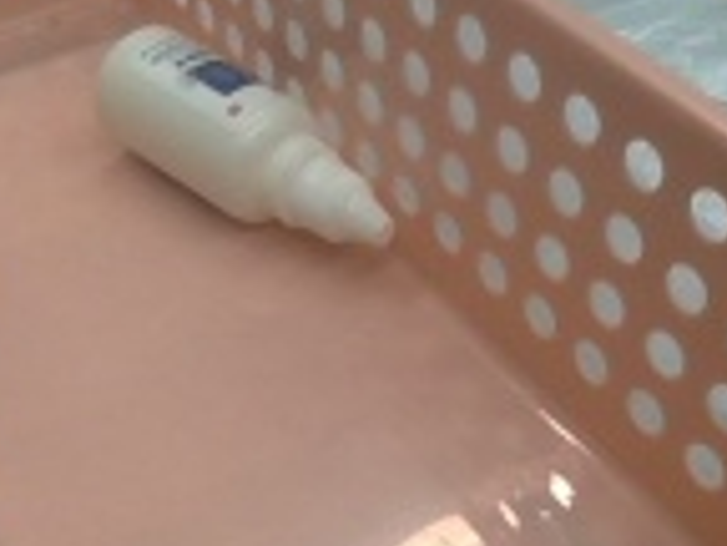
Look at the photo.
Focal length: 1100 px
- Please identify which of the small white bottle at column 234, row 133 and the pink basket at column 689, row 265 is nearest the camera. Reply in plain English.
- Of the pink basket at column 689, row 265 and the small white bottle at column 234, row 133, the one nearer the lens is the pink basket.
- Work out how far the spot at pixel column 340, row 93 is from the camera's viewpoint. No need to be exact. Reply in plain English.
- The distance between the lens and the spot at pixel column 340, row 93 is 251 millimetres.
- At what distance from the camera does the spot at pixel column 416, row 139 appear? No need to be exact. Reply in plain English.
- The z-distance from the camera to the spot at pixel column 416, row 139 is 234 millimetres.
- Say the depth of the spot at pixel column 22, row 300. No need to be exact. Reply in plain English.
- The estimated depth of the spot at pixel column 22, row 300 from the camera is 249 millimetres.
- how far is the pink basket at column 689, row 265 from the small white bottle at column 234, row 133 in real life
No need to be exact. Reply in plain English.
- In the real scene, the small white bottle at column 234, row 133 and the pink basket at column 689, row 265 are separated by 112 millimetres, point to point.
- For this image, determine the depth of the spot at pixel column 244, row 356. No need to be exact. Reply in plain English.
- The spot at pixel column 244, row 356 is at a depth of 237 millimetres.
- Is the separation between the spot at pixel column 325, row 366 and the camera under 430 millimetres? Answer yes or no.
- Yes.
